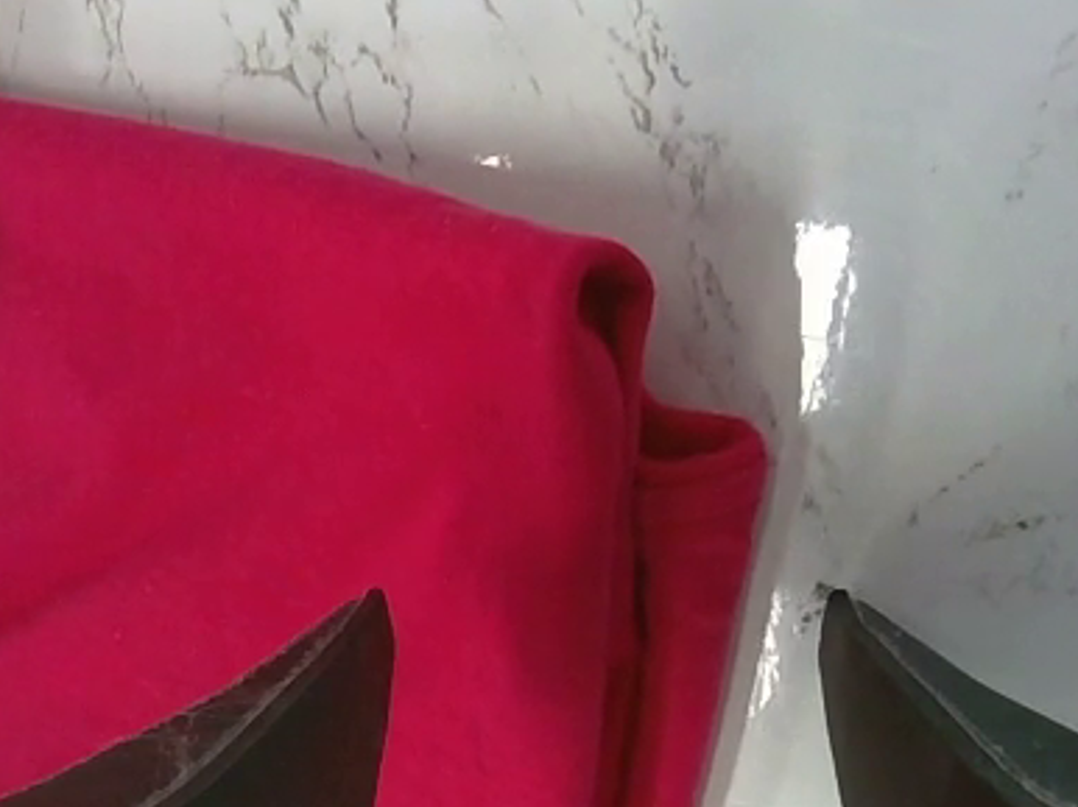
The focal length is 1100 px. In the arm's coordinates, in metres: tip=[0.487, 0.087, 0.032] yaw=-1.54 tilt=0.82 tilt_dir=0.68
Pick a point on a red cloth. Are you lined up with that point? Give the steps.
Red cloth: pixel (171, 392)
Going straight down, the gripper lands at: (611, 628)
Offset right in the image ≈ -0.099 m
Offset up in the image ≈ 0.023 m
Image right, in the arm's axes = (cos(yaw), sin(yaw)) = (cos(-1.54), sin(-1.54)) = (0.031, -1.000)
Image up, in the arm's axes = (-sin(yaw), cos(yaw)) = (1.000, 0.031)
Move = offset right · image right + offset up · image up = -0.099 · (0.031, -1.000) + 0.023 · (1.000, 0.031) = (0.020, 0.100) m
Goal = tip + move = (0.487, 0.087) + (0.020, 0.100) = (0.507, 0.187) m
Distance to move = √(0.020² + 0.100²) = 0.102 m
Lined up (within 0.02 m)? 0.102 ≥ 0.02, so no
